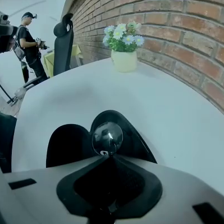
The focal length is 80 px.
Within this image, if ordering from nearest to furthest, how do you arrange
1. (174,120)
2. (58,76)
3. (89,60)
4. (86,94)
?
(174,120) < (86,94) < (58,76) < (89,60)

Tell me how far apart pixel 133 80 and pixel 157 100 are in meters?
0.12

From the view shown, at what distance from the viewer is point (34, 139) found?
0.16 metres

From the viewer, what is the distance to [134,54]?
283 millimetres

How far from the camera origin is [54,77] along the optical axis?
1.222 ft

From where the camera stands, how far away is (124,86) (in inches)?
10.51

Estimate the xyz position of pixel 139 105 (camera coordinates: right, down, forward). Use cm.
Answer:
(6.9, -1.7, 21.2)

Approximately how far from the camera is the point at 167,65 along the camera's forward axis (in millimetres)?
303

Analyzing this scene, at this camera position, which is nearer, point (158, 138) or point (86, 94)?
point (158, 138)

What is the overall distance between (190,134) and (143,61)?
40.9cm

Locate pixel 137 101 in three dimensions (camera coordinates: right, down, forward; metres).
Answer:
(0.069, -0.029, 0.221)

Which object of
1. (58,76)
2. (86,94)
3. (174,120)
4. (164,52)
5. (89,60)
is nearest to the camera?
(174,120)

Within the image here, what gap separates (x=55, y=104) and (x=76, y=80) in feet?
0.45

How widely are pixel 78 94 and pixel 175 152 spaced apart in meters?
0.29

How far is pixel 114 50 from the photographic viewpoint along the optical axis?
0.935ft

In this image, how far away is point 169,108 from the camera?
0.20 meters

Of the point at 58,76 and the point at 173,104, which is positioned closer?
the point at 173,104

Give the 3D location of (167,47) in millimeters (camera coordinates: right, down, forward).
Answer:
(222, -262, 261)

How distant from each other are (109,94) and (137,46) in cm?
20.1

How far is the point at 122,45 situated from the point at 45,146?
0.37m

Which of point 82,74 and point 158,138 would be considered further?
point 82,74

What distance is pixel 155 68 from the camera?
1.155 feet

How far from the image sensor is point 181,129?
0.521 feet
